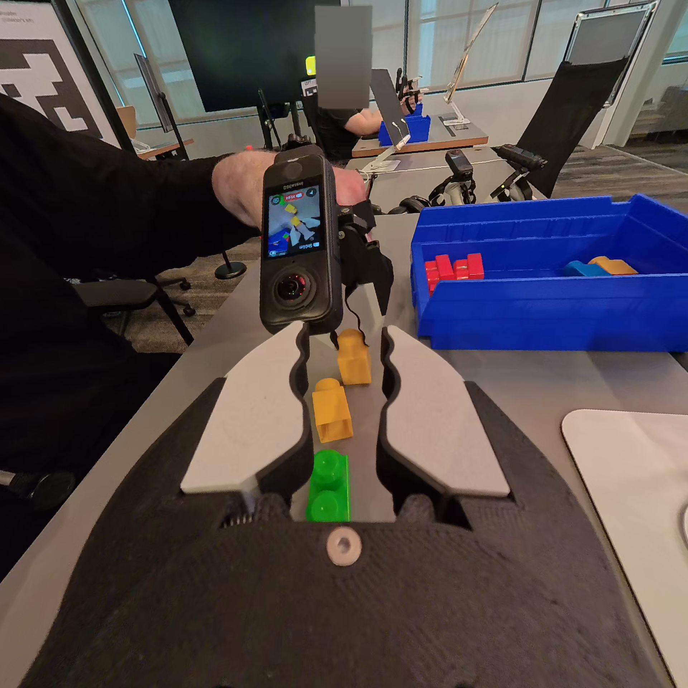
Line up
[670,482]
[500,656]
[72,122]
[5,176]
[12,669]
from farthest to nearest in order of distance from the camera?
[72,122] > [5,176] > [670,482] > [12,669] > [500,656]

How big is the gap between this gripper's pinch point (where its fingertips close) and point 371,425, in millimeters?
165

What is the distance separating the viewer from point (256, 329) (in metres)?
0.419

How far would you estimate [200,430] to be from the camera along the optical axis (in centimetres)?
7.6

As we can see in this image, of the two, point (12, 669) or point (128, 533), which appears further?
point (12, 669)

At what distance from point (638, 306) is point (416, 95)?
259.6cm

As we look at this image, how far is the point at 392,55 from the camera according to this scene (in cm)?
380.9

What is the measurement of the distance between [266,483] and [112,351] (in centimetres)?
38.6

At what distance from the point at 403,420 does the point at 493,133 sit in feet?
17.909

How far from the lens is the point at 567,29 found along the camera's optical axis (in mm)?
3466

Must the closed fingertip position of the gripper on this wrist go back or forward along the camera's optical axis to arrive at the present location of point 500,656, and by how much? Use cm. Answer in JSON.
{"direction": "back", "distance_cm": 10.6}

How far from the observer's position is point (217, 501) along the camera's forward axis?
0.200 feet

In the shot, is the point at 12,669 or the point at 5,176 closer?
the point at 12,669

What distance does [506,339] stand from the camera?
1.060 feet

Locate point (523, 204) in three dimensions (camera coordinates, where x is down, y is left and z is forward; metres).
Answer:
(-0.196, -0.251, 0.404)

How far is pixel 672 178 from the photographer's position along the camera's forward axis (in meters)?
2.767

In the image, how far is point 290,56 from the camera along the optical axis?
294.0 centimetres

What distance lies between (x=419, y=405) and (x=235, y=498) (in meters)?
0.053

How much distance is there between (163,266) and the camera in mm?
407

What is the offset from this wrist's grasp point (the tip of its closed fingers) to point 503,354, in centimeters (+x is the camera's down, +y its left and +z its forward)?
(2.0, -18.4, 18.8)

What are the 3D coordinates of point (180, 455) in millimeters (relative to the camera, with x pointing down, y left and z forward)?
(27, 39, 69)

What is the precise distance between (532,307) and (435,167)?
4.397 feet

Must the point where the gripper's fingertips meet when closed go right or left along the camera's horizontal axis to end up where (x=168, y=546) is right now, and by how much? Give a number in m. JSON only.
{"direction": "left", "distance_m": 0.033}

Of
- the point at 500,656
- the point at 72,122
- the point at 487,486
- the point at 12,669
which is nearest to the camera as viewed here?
the point at 500,656

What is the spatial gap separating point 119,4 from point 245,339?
6.258 metres

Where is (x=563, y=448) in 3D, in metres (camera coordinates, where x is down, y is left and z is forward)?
(0.089, -0.188, 0.248)

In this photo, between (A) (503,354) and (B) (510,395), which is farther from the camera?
(A) (503,354)
